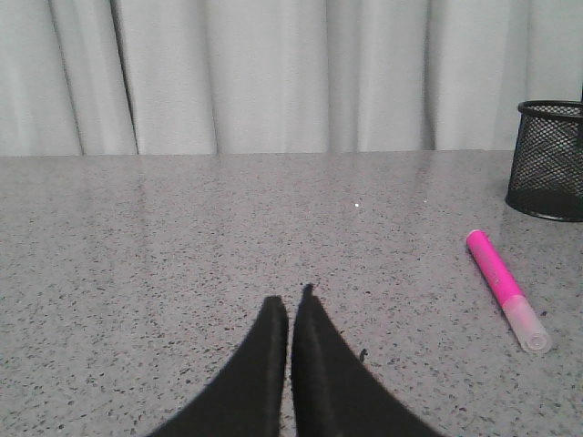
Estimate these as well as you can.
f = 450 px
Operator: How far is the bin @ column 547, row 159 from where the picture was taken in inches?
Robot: 15.6
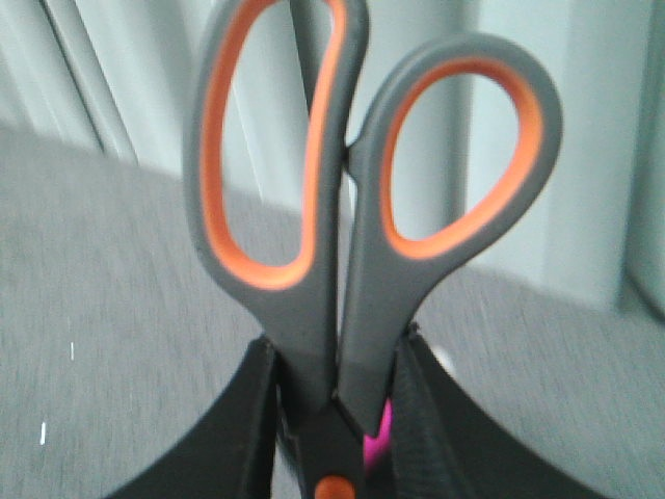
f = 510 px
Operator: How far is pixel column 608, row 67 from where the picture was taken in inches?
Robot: 12.8
